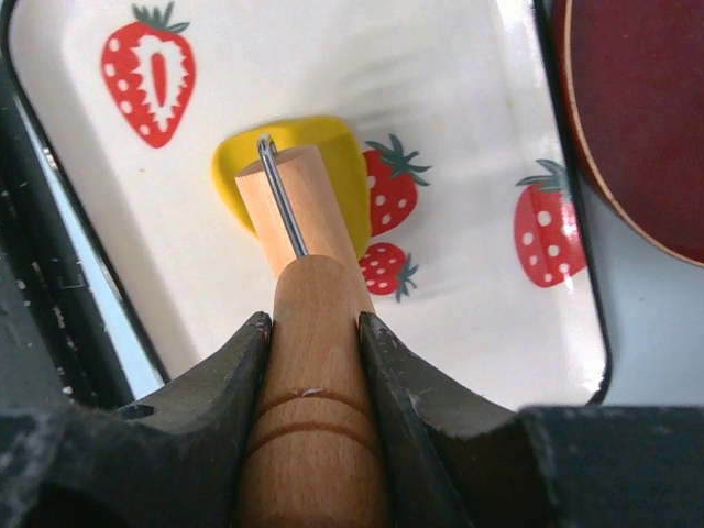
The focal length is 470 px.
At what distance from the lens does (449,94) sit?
0.890 ft

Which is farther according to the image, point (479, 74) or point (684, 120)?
point (684, 120)

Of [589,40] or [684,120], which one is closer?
[589,40]

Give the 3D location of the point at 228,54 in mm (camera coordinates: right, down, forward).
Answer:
(-64, -109, 240)

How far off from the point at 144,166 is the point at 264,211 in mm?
87

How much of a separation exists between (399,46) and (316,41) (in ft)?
0.151

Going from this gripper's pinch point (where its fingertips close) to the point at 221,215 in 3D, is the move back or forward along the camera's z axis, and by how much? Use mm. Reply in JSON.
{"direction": "forward", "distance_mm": 109}

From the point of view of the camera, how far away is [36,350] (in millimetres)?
252

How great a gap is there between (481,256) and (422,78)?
0.111 meters

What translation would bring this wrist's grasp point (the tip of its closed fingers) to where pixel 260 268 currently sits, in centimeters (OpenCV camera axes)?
(-4.1, -1.5, 12.0)

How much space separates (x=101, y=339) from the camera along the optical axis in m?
0.271

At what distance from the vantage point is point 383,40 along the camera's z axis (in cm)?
25.7

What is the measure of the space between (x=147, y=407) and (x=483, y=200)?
25.3 centimetres

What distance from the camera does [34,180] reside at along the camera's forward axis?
9.85 inches

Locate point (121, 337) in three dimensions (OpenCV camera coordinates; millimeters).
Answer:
(-136, 43, 267)

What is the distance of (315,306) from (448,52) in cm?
19.7

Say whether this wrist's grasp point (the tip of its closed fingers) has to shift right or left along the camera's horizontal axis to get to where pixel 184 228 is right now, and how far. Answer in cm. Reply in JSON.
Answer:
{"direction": "left", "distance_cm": 8.1}

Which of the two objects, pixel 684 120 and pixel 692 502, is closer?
pixel 692 502

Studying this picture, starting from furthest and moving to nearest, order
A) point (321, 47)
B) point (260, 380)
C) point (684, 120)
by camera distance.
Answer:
1. point (684, 120)
2. point (321, 47)
3. point (260, 380)

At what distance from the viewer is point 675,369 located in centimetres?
35.5

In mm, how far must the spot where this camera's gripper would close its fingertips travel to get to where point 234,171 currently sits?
135

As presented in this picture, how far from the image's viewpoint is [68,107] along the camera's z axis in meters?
0.228

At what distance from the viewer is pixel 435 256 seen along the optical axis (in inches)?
11.49

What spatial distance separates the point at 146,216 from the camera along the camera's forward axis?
249mm

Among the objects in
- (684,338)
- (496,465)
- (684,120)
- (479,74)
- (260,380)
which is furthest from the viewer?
(684,338)

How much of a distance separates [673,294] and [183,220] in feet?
1.078

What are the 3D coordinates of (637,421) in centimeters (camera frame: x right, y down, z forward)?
(2.1, 1.1, 3.6)
